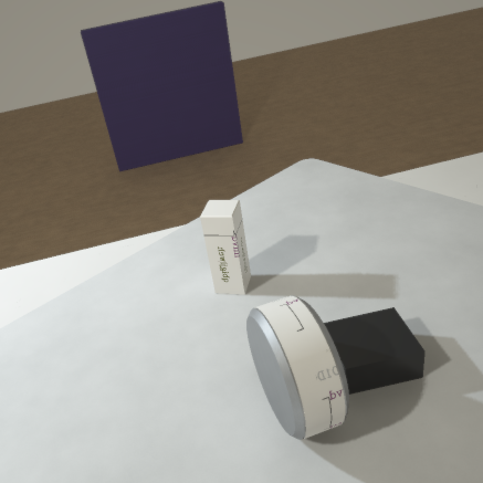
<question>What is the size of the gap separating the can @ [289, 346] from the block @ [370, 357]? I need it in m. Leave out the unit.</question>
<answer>0.017</answer>
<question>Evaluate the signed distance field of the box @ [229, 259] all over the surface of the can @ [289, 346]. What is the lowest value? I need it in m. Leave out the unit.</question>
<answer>0.089</answer>
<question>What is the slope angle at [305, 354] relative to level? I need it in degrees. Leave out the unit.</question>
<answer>36</answer>
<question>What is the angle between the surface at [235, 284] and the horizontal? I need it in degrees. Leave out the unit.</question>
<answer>90</answer>
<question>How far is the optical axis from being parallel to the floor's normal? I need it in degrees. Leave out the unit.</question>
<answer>57</answer>
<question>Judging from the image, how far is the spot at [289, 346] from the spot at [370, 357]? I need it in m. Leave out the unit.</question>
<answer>0.086</answer>
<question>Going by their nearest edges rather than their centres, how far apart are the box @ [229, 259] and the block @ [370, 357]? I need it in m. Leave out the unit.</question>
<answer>0.095</answer>
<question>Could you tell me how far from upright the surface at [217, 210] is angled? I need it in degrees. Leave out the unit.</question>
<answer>89</answer>
